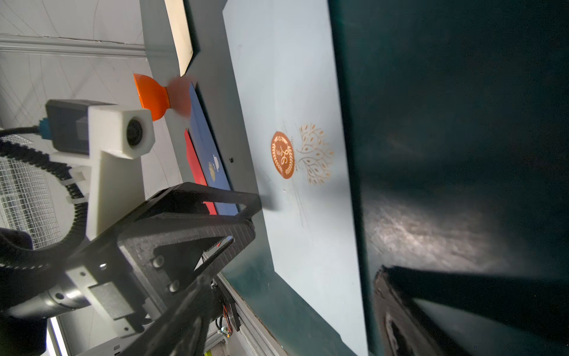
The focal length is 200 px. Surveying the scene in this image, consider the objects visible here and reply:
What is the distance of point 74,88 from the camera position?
0.617 metres

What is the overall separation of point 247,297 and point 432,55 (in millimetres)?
344

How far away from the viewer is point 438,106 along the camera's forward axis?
0.063 metres

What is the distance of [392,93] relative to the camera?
73mm

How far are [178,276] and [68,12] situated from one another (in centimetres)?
81.3

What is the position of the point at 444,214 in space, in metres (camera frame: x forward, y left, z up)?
(0.068, -0.053, -0.013)

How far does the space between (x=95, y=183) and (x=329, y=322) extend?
17.9 cm

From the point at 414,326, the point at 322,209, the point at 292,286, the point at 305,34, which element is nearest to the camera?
the point at 414,326

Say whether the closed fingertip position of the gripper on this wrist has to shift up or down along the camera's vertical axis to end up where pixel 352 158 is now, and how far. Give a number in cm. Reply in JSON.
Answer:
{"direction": "up", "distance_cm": 5.8}

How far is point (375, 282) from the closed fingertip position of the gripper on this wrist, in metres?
0.041

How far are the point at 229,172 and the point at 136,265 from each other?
0.435ft

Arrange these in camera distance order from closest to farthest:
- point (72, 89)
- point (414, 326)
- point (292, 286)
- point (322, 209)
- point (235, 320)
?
1. point (414, 326)
2. point (322, 209)
3. point (292, 286)
4. point (235, 320)
5. point (72, 89)

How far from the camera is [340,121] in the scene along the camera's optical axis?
0.094 m

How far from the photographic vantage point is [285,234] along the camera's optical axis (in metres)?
0.163

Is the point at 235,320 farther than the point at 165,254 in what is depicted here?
Yes

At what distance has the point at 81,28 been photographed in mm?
584

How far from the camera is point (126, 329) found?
14.2 cm

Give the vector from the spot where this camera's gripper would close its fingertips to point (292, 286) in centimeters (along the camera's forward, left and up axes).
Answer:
(7.9, -0.2, -4.0)

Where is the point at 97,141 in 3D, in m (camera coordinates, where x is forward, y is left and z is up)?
(0.127, 0.123, 0.020)

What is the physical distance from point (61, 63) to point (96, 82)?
0.084 metres

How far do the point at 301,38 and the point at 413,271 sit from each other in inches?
4.42

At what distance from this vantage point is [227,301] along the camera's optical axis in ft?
1.391

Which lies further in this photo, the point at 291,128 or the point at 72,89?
the point at 72,89

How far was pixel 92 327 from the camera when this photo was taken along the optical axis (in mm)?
602

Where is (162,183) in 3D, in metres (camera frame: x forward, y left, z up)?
(0.720, 0.457, -0.030)

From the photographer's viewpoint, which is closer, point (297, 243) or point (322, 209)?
point (322, 209)

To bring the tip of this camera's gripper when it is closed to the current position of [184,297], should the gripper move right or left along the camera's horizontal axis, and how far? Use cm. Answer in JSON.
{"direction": "left", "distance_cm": 4.5}
